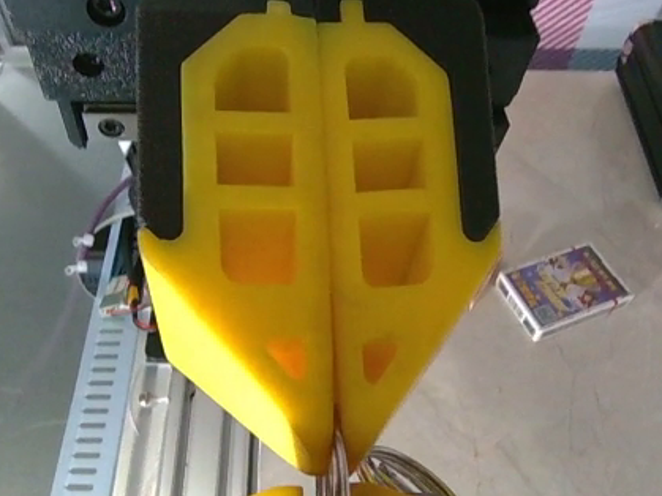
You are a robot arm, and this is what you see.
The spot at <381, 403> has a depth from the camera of 8.0 centimeters.
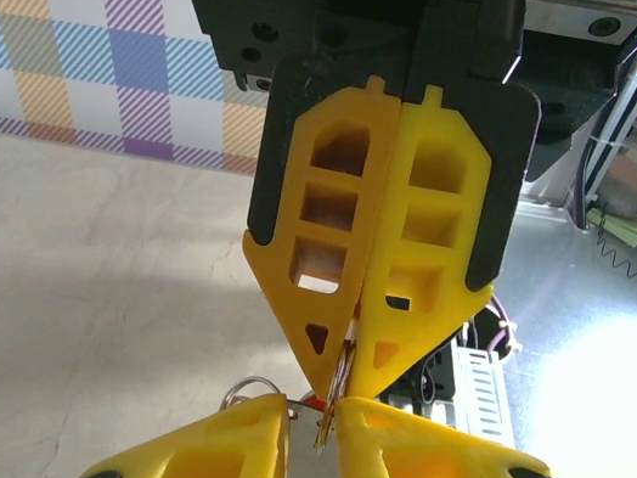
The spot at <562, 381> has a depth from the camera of 48.3 centimeters.
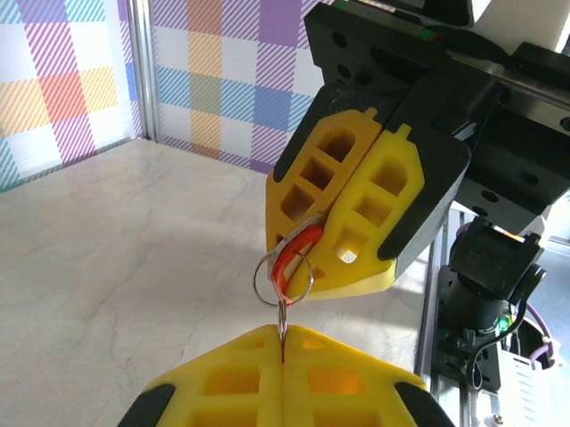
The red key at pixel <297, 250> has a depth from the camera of 10.3 centimeters.
